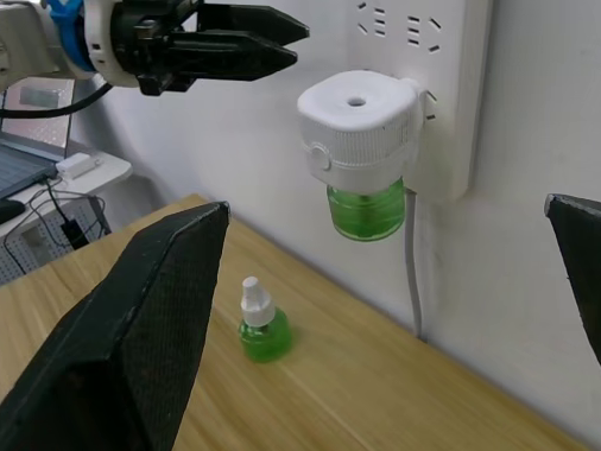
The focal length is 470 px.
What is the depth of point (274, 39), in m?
0.304
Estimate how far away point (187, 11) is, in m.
0.285
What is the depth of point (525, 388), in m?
0.346
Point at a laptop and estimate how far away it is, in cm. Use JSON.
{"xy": [32, 145], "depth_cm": 95.1}
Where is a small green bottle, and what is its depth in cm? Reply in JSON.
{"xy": [264, 326], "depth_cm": 38.2}
